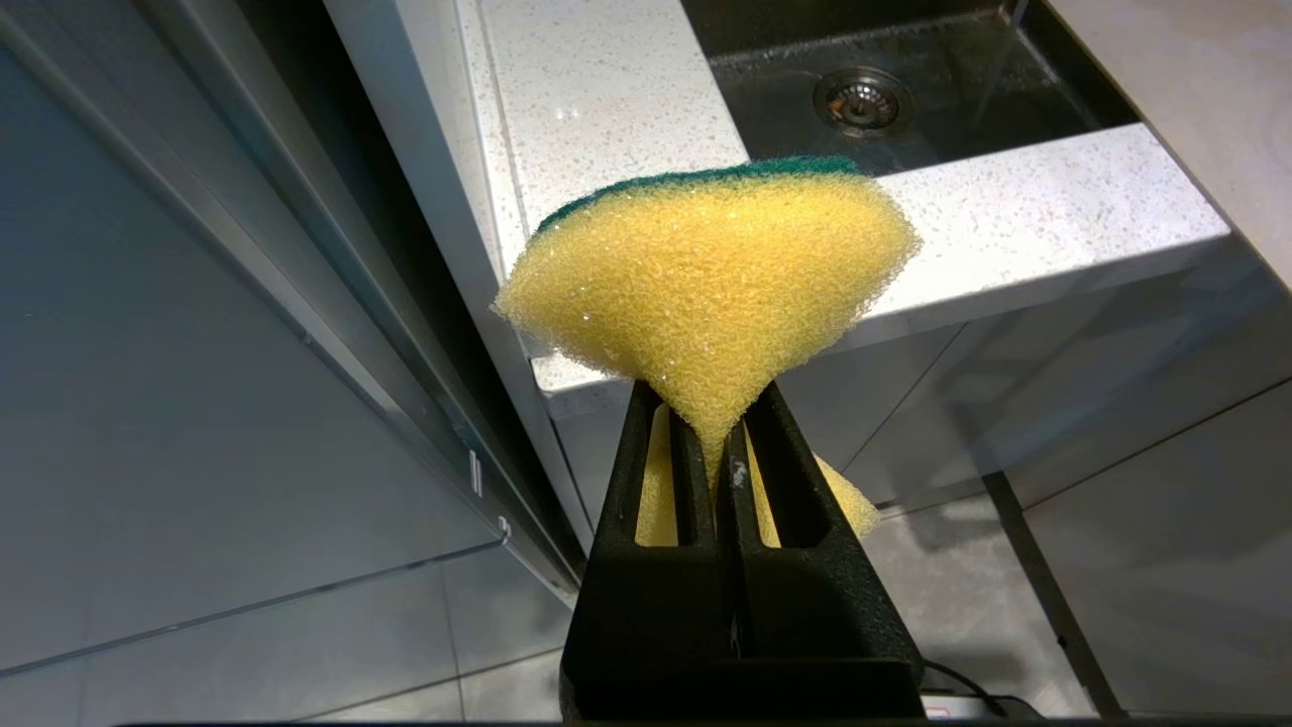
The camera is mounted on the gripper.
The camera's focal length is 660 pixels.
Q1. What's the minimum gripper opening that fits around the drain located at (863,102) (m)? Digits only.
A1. 0.113

